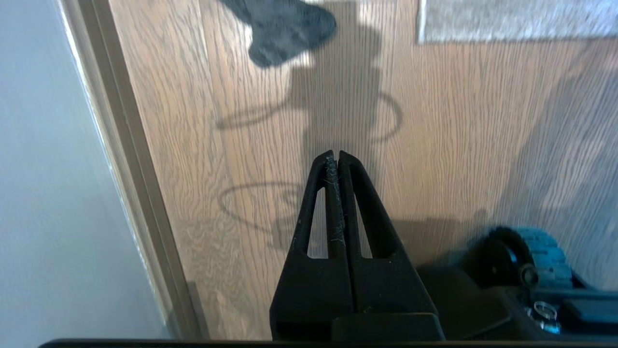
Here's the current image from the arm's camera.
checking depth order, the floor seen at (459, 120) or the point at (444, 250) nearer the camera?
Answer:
the floor seen at (459, 120)
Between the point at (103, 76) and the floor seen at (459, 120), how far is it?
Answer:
~48.9 centimeters
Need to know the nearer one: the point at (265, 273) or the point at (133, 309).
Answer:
the point at (133, 309)
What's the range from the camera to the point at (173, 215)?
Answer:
~54.8 centimeters
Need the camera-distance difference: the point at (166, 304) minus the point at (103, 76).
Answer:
~15.9 centimeters
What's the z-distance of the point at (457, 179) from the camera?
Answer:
~51.3 centimeters
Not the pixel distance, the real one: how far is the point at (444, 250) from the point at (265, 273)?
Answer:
~33.6 centimeters
